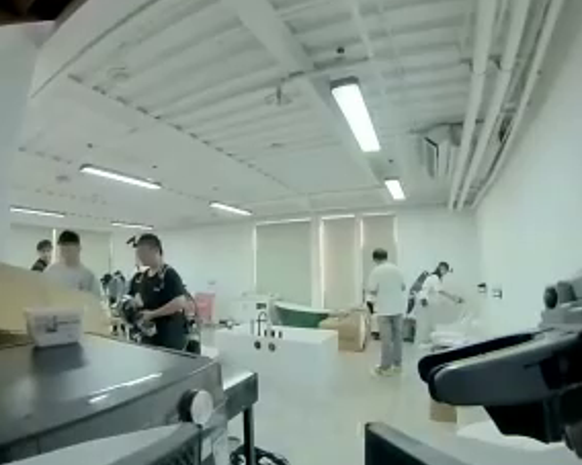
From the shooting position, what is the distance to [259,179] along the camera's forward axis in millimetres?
4902

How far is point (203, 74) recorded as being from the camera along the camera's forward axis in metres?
2.397

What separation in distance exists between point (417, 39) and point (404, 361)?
3.854 meters

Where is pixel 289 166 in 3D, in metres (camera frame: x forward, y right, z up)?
(4.439, -0.015, 0.944)

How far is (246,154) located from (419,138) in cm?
213.1

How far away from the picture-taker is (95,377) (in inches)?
17.93

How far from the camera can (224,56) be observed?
219.2cm

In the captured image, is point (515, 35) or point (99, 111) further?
point (99, 111)

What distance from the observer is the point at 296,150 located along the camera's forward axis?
3.894 m

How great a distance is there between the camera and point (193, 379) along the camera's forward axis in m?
0.522

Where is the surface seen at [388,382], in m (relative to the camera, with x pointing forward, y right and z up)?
(3.309, 1.168, -1.759)

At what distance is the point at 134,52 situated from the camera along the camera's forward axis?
6.643ft

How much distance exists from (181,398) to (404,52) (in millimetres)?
2476

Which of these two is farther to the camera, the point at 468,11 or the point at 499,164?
the point at 499,164

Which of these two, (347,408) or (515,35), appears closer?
(515,35)

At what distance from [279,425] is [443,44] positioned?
3.263m

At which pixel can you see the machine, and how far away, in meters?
[21, 406], 0.307 meters

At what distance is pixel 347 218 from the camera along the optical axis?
17.024ft
